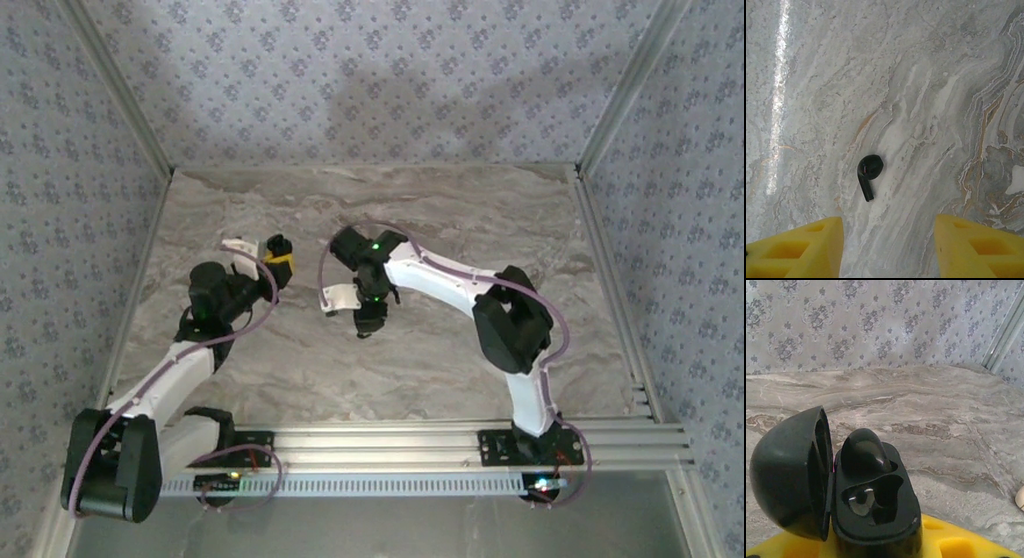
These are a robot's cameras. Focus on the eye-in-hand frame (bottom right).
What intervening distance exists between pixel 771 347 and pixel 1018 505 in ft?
1.61

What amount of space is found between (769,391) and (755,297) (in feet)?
0.50

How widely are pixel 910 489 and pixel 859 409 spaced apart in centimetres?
41.6

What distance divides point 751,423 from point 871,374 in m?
0.29

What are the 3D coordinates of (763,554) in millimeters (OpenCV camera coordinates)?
(-29, 33, 62)

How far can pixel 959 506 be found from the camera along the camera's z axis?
0.37m

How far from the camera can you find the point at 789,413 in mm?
423

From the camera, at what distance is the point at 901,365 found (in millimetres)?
711

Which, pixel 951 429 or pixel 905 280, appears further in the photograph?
pixel 905 280

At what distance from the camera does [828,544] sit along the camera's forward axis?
0.07m

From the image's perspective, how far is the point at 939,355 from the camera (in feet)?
2.53

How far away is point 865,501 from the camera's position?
0.227ft

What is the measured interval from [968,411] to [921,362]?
0.23 meters

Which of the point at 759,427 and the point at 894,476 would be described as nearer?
the point at 894,476

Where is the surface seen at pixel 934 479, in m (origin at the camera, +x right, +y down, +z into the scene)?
(0.071, 0.089, 0.393)

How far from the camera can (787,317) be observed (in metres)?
0.48

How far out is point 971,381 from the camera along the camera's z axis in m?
0.73

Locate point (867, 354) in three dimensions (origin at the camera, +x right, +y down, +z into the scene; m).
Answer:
(-0.041, -0.148, 0.628)

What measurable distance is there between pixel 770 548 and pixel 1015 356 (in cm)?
93.0

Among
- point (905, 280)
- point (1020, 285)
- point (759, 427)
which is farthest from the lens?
point (1020, 285)

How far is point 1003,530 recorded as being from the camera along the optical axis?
0.35 meters

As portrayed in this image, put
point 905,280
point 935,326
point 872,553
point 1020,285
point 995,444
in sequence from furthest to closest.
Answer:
point 1020,285, point 935,326, point 905,280, point 995,444, point 872,553

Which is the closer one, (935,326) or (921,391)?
(921,391)
